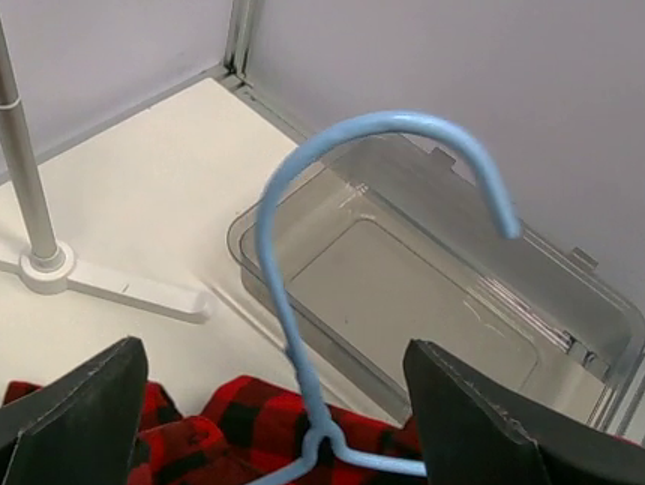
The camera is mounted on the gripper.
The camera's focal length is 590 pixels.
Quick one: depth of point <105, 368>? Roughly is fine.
12 centimeters
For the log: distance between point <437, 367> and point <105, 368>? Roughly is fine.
7 centimeters
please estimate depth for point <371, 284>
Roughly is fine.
74 centimeters
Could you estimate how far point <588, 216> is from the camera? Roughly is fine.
71 centimeters
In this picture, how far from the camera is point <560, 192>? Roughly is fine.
72 centimeters
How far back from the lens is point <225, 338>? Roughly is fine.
64 centimeters
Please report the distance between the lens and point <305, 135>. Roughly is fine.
89 centimeters
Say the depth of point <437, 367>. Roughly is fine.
13 centimeters
